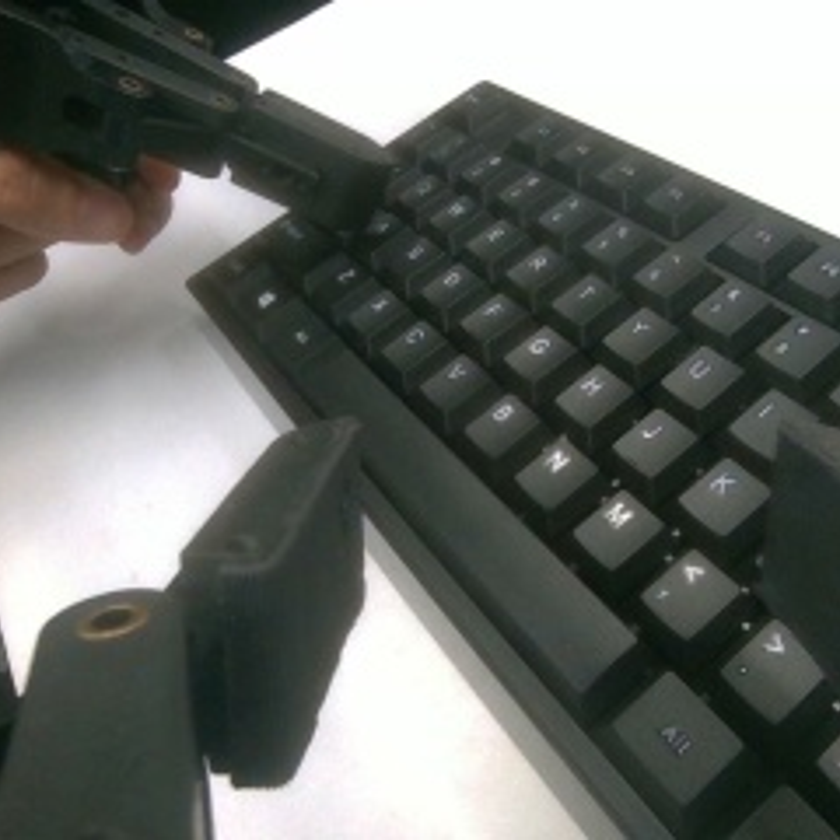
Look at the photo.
The space bar @ column 544, row 610 is roughly 1.7 cm across.
The photo places the space bar @ column 544, row 610 at a depth of 14.3 cm.
